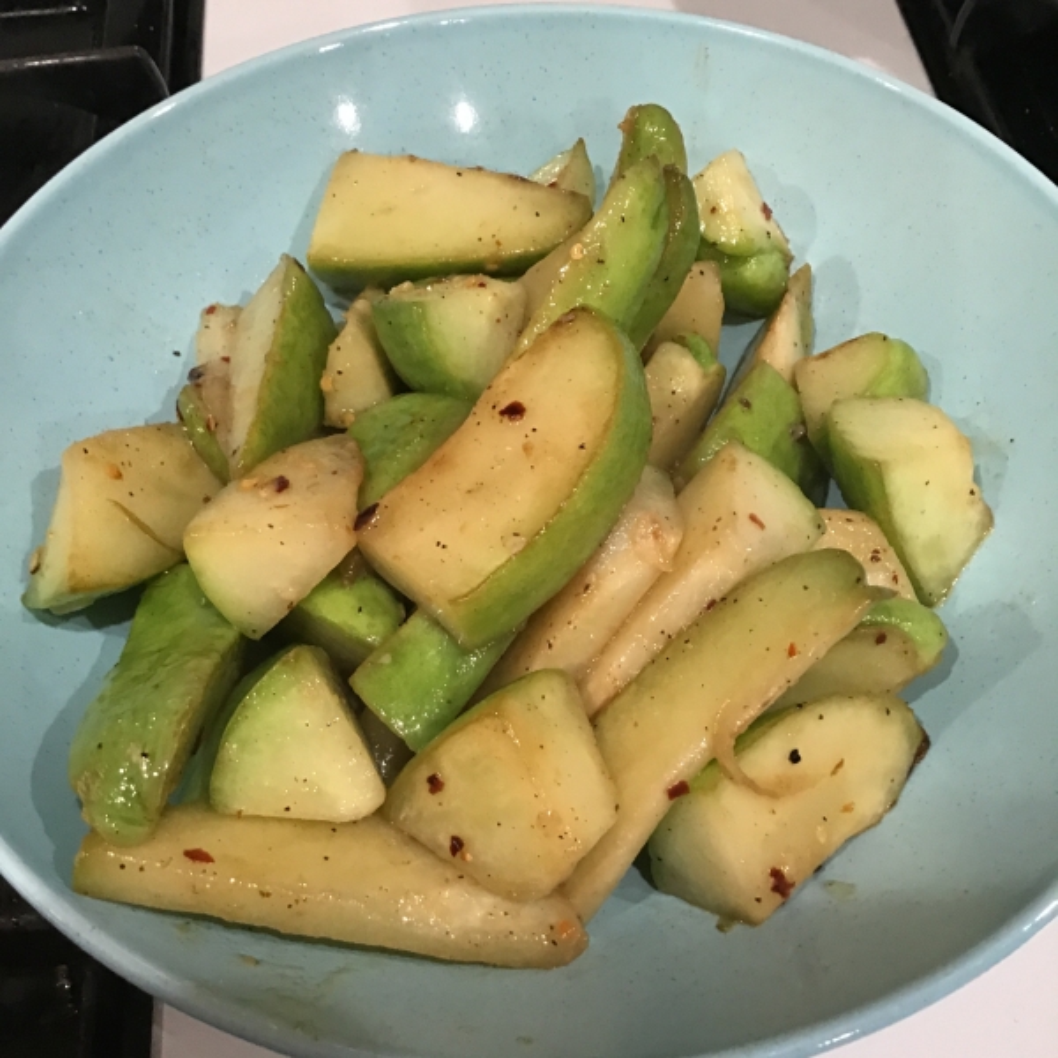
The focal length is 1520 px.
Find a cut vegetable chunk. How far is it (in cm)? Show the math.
Location: (328, 887)
Endpoints: (81, 845), (586, 937)
Apparent size = √((586 − 81)² + (937 − 845)²) = 513 px
Physical size ≈ 9.3 cm
Distance = focal length × physical size / apparent size = 1520 × 9.3 / 513 = 27.6 cm
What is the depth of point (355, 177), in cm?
34.9
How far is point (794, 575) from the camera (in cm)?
28.8
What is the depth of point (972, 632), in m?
0.321
